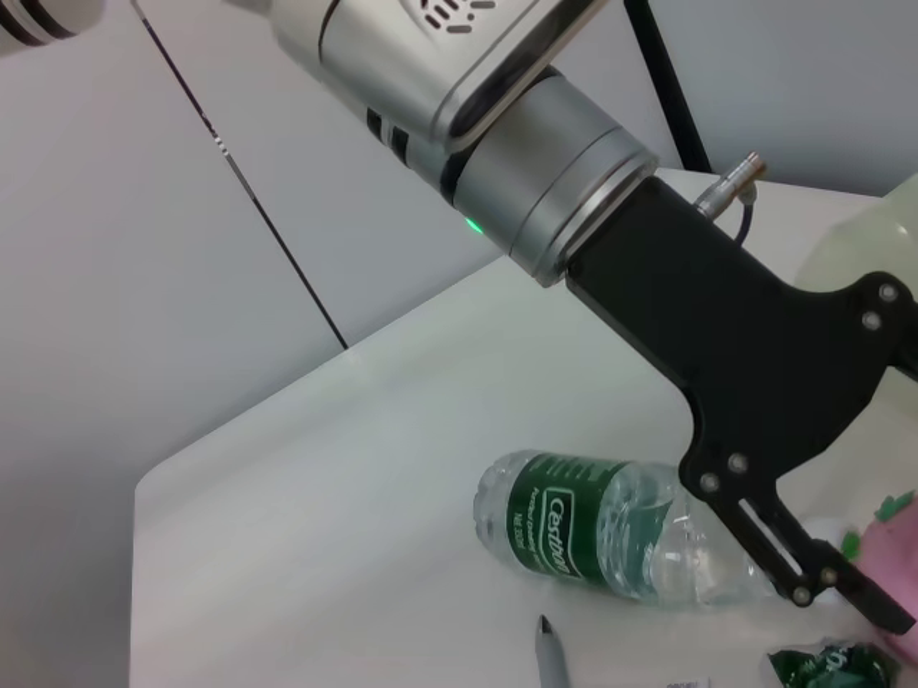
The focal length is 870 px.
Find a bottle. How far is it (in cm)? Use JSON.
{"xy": [607, 523], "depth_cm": 37.5}
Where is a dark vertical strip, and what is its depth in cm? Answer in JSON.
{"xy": [683, 129], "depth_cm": 89.1}
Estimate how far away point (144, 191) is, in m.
0.74
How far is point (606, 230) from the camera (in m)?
0.25
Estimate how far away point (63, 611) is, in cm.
82.6
